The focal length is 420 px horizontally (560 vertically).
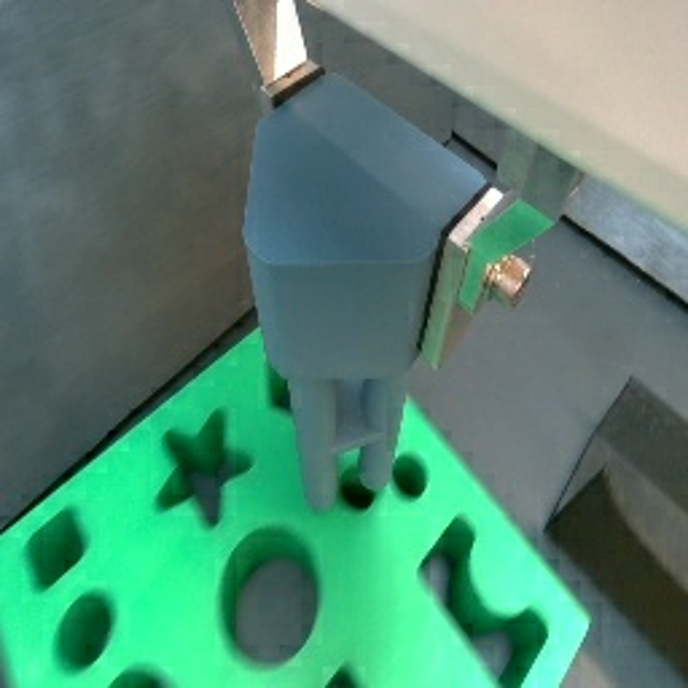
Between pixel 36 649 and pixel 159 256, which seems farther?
pixel 159 256

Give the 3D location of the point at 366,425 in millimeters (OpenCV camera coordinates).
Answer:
(14, 27, 192)

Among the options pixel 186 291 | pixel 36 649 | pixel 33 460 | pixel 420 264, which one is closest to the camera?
pixel 420 264

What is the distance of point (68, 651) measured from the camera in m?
0.21

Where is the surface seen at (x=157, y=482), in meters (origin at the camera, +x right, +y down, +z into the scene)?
(-0.102, 0.058, 0.239)

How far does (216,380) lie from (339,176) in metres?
0.17

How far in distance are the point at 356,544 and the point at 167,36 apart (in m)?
0.28

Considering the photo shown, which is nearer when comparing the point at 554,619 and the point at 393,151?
the point at 393,151

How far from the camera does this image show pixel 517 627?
23.4 cm

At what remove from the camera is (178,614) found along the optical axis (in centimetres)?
20.9

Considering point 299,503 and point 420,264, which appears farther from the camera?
point 299,503

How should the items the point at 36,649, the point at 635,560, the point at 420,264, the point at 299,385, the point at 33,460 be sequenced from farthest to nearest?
the point at 33,460
the point at 635,560
the point at 36,649
the point at 299,385
the point at 420,264

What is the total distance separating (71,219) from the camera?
261 mm

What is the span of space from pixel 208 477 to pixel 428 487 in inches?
5.79

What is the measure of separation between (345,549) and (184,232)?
211 millimetres

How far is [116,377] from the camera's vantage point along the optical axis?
30.2cm

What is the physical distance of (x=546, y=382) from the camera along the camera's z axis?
340 millimetres

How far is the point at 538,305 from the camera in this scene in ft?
1.24

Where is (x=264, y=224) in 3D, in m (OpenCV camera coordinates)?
(-0.020, -0.026, 0.118)

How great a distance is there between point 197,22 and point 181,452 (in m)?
0.23

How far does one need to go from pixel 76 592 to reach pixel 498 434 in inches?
10.99

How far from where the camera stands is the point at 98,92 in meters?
0.26

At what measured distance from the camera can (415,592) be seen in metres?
0.22
